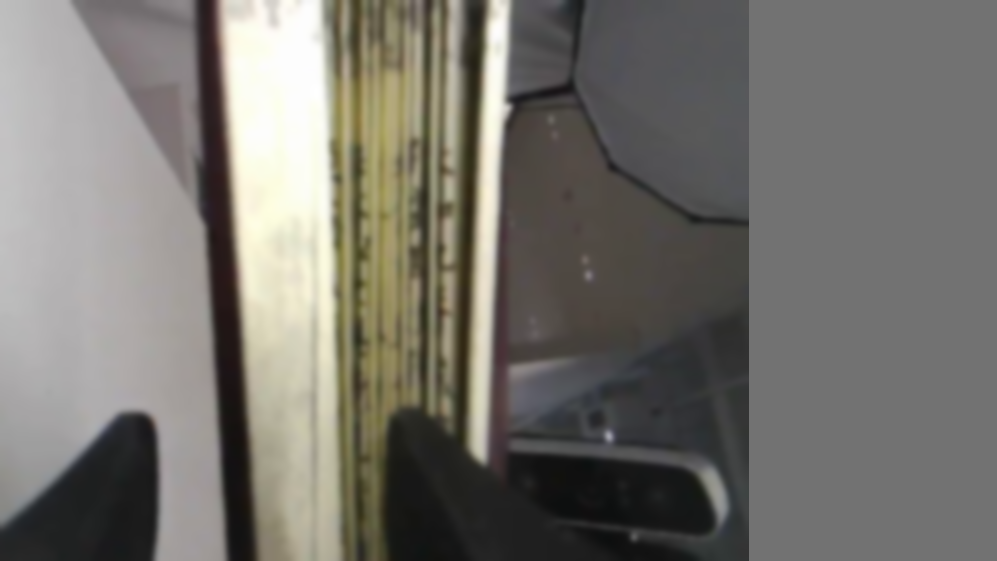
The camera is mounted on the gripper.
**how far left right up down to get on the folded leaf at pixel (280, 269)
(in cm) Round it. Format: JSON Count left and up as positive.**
{"left_cm": 0, "up_cm": 3}

